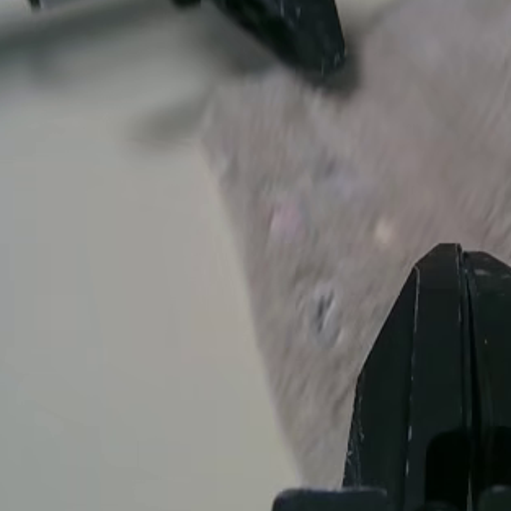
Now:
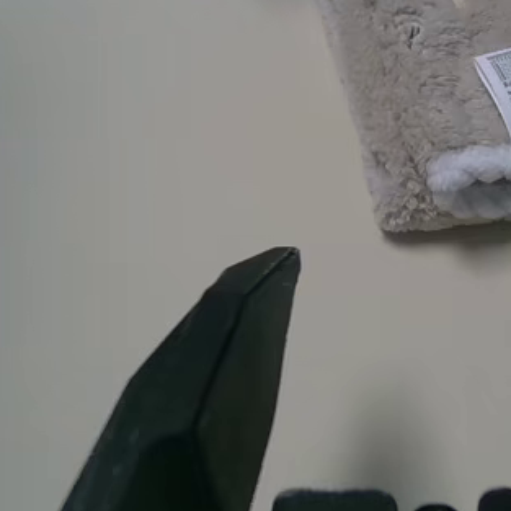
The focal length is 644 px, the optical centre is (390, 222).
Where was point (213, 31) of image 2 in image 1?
[91, 245]
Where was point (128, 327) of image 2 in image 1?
out of view
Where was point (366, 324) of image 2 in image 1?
out of view
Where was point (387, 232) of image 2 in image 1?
out of view
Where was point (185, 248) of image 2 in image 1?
out of view
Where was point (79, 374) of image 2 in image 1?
out of view
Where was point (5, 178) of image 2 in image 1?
out of view
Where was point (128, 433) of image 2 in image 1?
on the gripper
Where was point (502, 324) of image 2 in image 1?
out of view
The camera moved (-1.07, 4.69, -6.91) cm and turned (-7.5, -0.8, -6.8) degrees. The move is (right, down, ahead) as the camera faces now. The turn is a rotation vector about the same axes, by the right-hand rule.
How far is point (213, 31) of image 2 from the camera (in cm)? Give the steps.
Same point in image 1: (91, 245)
Lens distortion: small
With the camera's turn undone = (91, 245) rotated by (7.5, 0.8, 6.8) degrees = (104, 126)
Shift in x = 104 − 213 = -109 px
Pixels from centre = 104 − 390 = -286 px
Depth = (focal length × move right − pixels from centre × move ahead) ÷ shift = (644 × (-1.07) − (-286) × (-6.91)) ÷ (-109) = (-689.08 − 1976.26) ÷ (-109) = -2665.34 ÷ (-109) = 24.5 cm
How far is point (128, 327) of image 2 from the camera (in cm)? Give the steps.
Same point in image 1: out of view, so can't triangulate
Depth ≈ 17.8 cm
